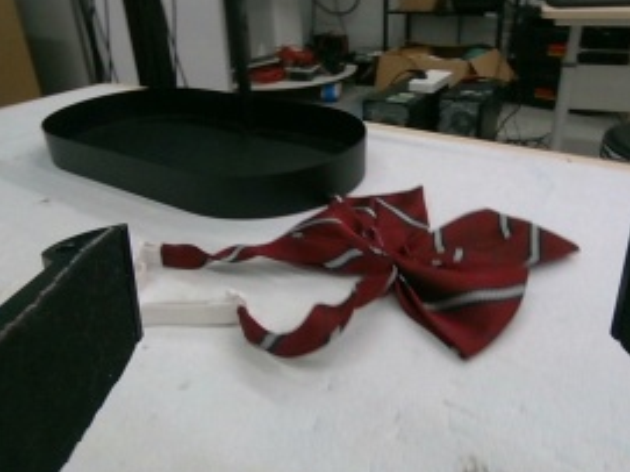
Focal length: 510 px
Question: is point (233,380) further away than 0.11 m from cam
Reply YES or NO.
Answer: YES.

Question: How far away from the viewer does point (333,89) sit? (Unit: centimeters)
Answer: 283.6

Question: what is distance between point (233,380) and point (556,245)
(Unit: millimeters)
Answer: 174

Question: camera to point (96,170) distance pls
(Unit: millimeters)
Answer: 372

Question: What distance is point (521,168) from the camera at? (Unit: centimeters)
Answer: 36.7

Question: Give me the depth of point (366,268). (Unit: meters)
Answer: 0.248

